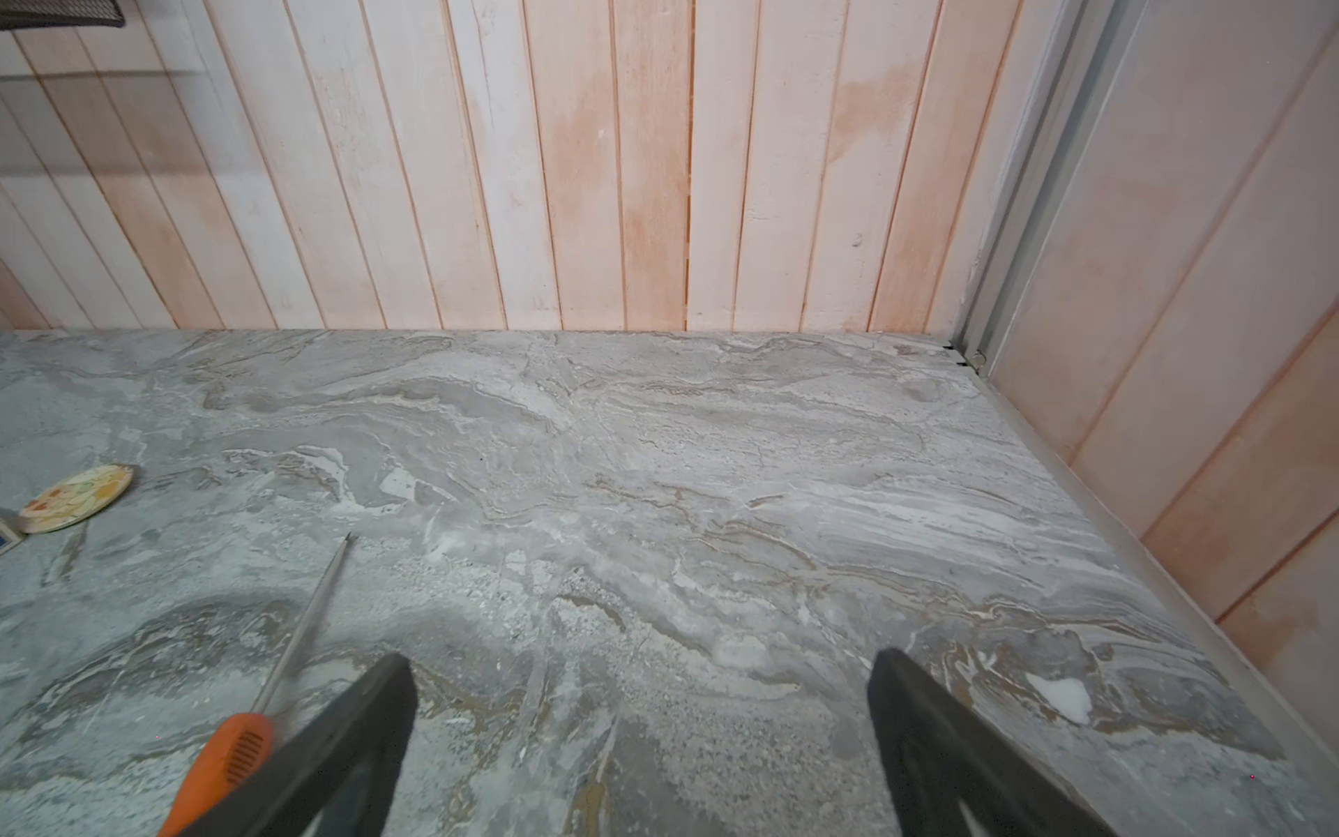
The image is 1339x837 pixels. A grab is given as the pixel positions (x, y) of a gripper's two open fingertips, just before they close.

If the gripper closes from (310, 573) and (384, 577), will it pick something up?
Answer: No

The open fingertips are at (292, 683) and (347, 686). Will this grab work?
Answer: No

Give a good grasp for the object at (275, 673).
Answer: [[281, 626], [335, 622]]

